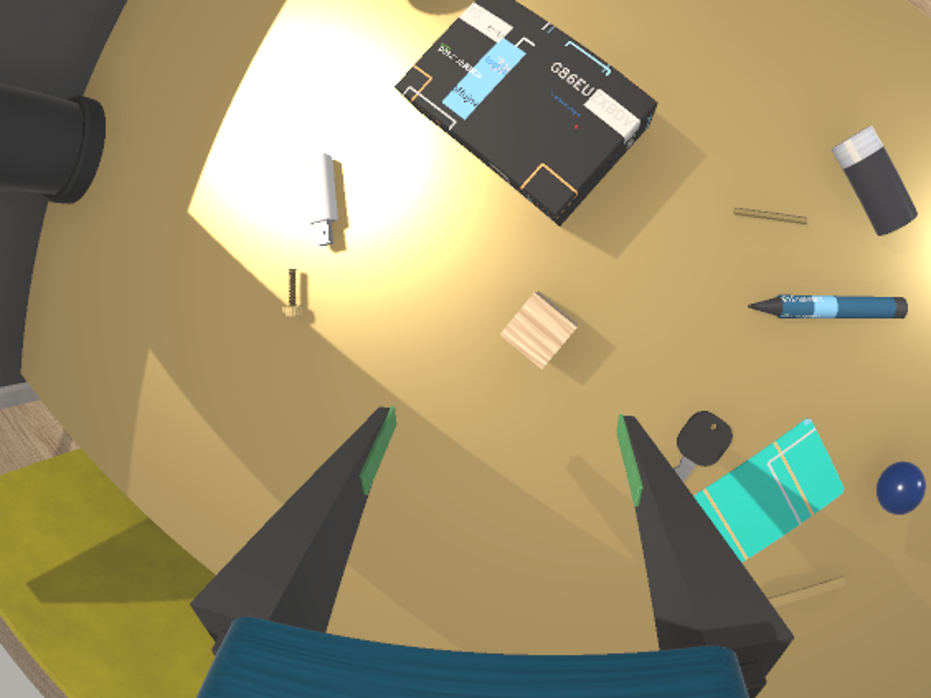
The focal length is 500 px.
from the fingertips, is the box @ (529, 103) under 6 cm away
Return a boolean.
False
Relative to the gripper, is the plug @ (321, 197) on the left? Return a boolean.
True
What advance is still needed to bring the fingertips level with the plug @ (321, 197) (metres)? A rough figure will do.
About 0.10 m along the axis.
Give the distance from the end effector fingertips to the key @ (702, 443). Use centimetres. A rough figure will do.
That's about 12 cm.
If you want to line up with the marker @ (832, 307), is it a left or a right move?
Going by the photo, right.
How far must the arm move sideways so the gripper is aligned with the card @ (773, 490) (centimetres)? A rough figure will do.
Maybe 14 cm to the right.
